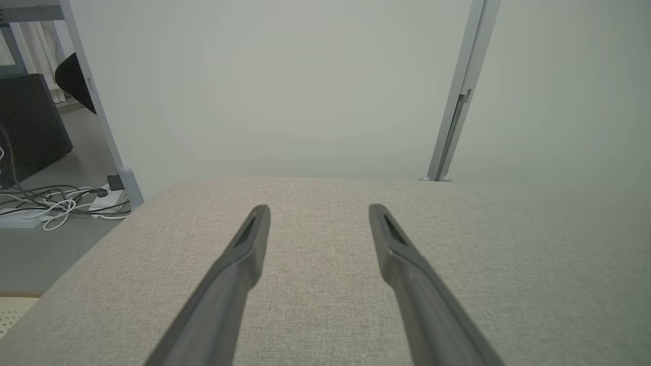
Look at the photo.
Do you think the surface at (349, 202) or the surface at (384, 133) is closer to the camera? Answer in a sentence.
The surface at (349, 202) is closer.
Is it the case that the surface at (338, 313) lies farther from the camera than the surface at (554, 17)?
no
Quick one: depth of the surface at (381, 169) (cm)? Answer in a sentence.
The surface at (381, 169) sits about 78.9 centimeters away.
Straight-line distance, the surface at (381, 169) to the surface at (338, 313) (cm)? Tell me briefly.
Just about 61.4 centimeters.
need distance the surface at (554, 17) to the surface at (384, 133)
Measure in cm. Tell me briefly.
Around 49.6 centimeters, point to point.
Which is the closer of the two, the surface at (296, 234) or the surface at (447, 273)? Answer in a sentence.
The surface at (447, 273) is nearer the lens.
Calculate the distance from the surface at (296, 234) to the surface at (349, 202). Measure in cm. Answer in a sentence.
I'd say 11.5 centimeters.
